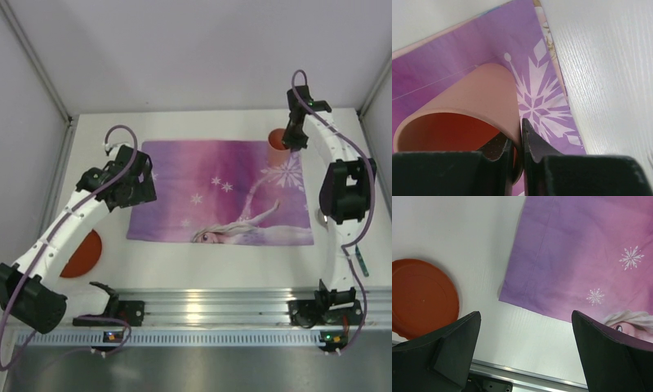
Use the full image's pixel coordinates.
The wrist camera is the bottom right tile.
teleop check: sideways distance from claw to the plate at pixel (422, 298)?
21.5 cm to the left.
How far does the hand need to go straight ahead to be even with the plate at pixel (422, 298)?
Approximately 12.2 cm.
